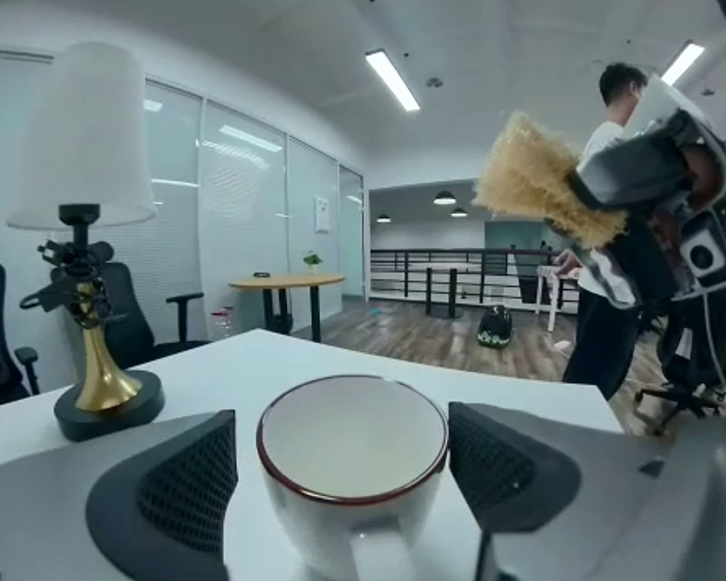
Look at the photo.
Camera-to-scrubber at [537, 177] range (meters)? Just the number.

0.11

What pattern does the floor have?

Woodgrain

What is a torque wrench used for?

A torque wrench is used to tighten bolts or nuts to a specific torque.

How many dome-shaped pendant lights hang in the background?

Three pendant lights

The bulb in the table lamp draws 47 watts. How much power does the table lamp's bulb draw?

The table lamp's bulb draws 47 watts.

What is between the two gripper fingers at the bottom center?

It is a white mug with a dark reddish-brown rim.

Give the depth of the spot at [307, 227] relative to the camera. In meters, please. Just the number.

3.02

